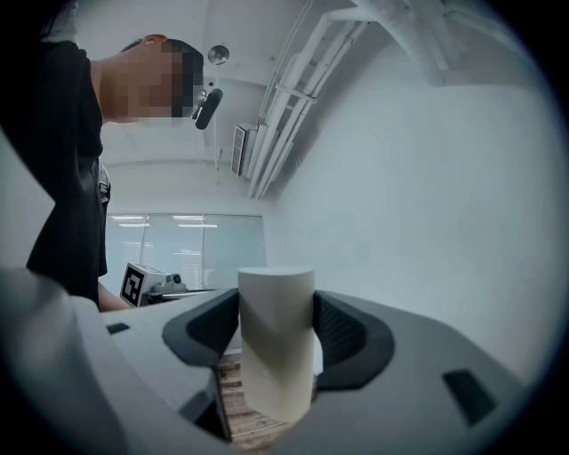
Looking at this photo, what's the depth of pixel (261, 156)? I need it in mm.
1705 mm.
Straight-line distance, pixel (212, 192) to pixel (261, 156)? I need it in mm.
1226 mm.
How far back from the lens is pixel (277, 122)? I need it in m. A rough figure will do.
1.26 m.
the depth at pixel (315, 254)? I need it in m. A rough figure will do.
1.53 m.
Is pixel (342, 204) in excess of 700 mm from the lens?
Yes.
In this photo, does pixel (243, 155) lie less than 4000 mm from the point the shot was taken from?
Yes.
